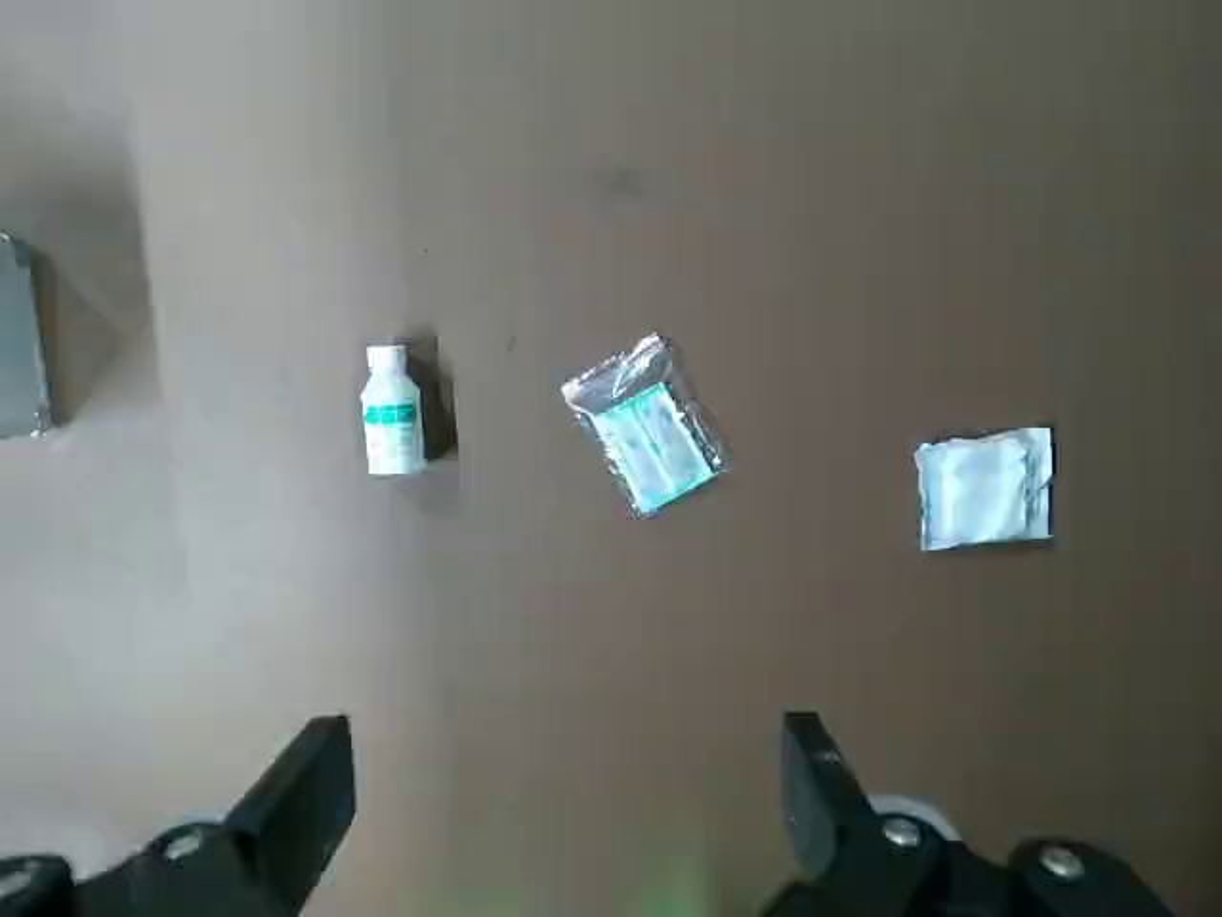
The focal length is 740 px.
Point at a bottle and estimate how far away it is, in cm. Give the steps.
Pixel: (392, 396)
Edges: (385, 347), (397, 474)
Apparent size = sqrt((397 - 385)**2 + (474 - 347)**2) = 128 px
True size ~ 9.9 cm
Depth = focal length * true size / apparent size = 740 * 9.9 / 128 = 57.2 cm
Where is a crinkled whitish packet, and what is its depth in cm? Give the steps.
Pixel: (634, 402)
Edges: (611, 359), (686, 492)
Apparent size = sqrt((686 - 611)**2 + (492 - 359)**2) = 153 px
True size ~ 12.5 cm
Depth = focal length * true size / apparent size = 740 * 12.5 / 153 = 60.5 cm
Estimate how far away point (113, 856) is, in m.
0.692
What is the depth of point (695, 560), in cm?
61.9
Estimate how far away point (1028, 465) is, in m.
0.594
